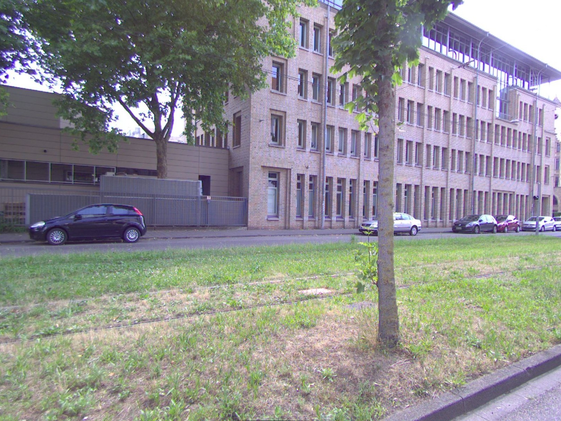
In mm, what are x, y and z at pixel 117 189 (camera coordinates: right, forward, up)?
(-8219, 17315, 1034)

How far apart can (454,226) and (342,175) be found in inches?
387

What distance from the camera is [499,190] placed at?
37.9m

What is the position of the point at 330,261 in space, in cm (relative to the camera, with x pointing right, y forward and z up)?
(127, 876, -125)

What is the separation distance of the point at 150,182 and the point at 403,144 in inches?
849

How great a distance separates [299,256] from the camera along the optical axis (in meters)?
9.38

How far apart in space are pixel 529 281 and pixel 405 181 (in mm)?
23409

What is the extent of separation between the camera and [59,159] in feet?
60.9

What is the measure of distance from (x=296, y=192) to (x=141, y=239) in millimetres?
12490

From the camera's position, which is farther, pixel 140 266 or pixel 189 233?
pixel 189 233

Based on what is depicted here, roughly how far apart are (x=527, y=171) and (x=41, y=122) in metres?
48.2

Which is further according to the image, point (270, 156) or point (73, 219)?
point (270, 156)

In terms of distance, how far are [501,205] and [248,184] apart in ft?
104

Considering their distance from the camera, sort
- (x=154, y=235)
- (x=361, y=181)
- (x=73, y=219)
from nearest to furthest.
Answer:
(x=73, y=219) < (x=154, y=235) < (x=361, y=181)

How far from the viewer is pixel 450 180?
32.8 m

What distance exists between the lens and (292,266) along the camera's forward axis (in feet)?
25.3

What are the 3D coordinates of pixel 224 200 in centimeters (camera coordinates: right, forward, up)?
(-336, 2066, 57)

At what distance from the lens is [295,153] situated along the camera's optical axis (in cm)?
2326

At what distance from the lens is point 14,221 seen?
15.1 metres

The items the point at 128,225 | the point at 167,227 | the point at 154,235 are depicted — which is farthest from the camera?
the point at 167,227

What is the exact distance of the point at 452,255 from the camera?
1066cm

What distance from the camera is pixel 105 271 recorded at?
21.6 feet

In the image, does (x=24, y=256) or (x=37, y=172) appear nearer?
(x=24, y=256)
